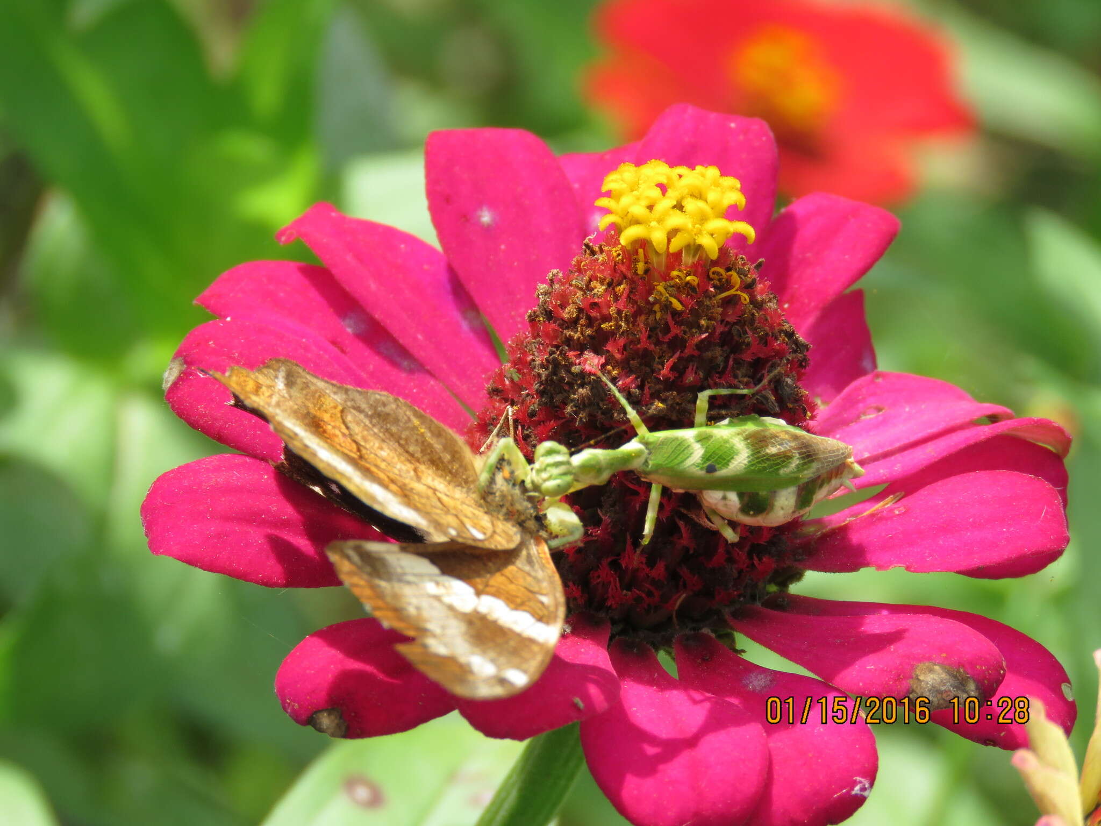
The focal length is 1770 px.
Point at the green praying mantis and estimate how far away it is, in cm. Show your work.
Location: (698, 466)
Opposite edges: (484, 472), (857, 466)
Size in the image = √((857 - 484)² + (472 - 466)²) = 373 px
Physical size ≈ 2.9 cm
Distance from the camera = focal length · physical size / size in the image = 1770 · 2.9 / 373 = 13.8 cm
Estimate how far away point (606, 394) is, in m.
0.144
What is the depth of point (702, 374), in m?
0.145
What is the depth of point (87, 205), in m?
0.192
